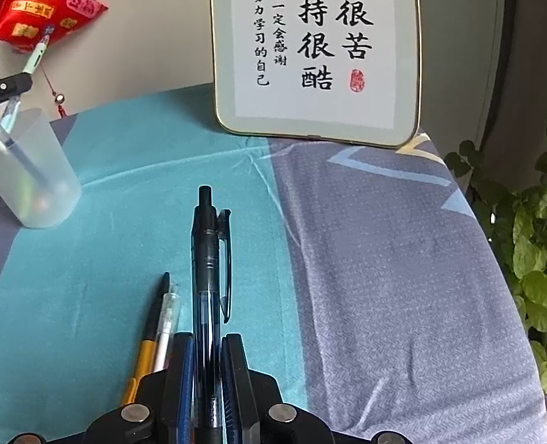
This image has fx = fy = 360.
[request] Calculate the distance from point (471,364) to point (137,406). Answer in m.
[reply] 0.188 meters.
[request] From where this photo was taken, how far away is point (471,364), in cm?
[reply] 17.6 centimeters.
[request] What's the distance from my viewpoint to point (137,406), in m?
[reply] 0.073 meters.
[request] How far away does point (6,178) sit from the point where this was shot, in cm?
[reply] 23.5 centimeters.
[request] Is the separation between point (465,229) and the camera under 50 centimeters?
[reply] Yep.
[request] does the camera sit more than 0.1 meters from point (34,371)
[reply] Yep.
